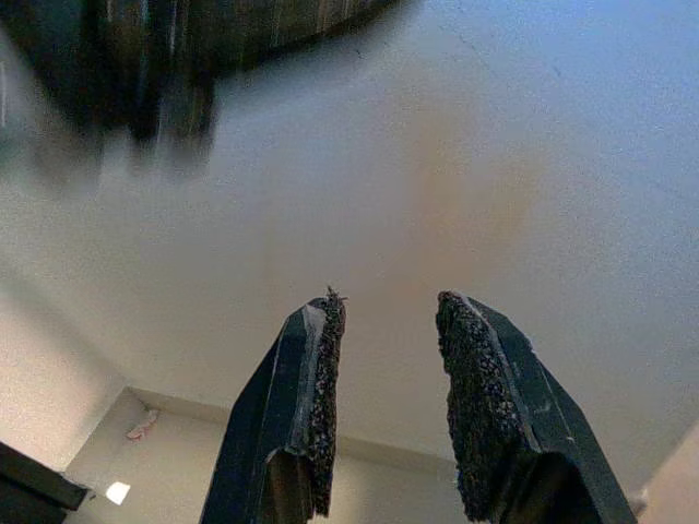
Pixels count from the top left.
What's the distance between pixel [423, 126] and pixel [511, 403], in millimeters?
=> Approximately 238 mm
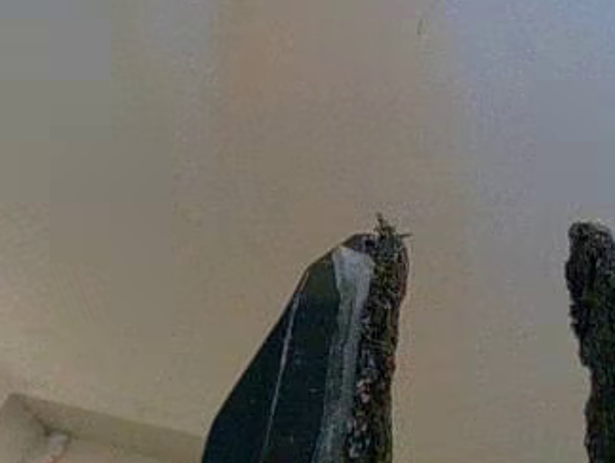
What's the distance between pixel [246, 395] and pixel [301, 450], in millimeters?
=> Approximately 10 mm
